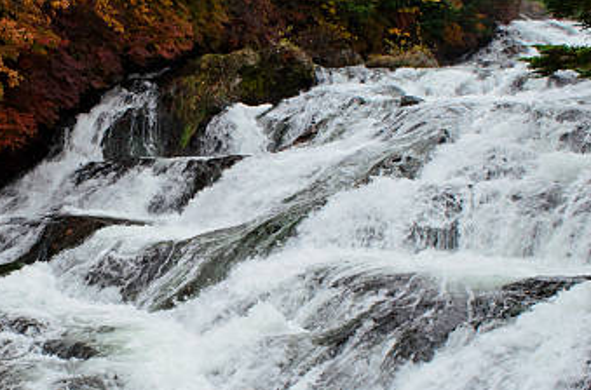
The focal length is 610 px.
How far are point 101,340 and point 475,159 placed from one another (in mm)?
5075

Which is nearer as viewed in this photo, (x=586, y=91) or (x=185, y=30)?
(x=586, y=91)

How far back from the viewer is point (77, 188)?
1093 centimetres

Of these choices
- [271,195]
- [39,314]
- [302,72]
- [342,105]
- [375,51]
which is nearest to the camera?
[39,314]

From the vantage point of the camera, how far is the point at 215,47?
49.6 ft

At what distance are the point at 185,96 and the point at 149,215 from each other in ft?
13.1

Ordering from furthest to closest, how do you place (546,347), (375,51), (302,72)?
1. (375,51)
2. (302,72)
3. (546,347)

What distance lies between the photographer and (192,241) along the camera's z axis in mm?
7770

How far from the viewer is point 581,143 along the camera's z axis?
8032 mm

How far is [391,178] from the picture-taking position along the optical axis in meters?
7.94

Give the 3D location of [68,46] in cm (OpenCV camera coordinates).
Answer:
(-470, -310, 1200)

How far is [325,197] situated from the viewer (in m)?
7.84

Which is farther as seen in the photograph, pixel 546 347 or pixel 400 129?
pixel 400 129

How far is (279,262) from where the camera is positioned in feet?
22.5

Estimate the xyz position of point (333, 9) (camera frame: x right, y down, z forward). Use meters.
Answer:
(1.21, -6.15, 20.34)

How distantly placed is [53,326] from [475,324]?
4.04 meters

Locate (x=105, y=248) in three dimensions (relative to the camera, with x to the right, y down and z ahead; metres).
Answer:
(-2.57, 0.72, 7.93)

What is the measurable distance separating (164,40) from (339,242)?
812cm

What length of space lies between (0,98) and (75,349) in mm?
6306

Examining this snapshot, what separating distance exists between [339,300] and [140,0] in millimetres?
9758

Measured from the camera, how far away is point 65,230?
28.3 feet

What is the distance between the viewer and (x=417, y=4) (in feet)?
75.9
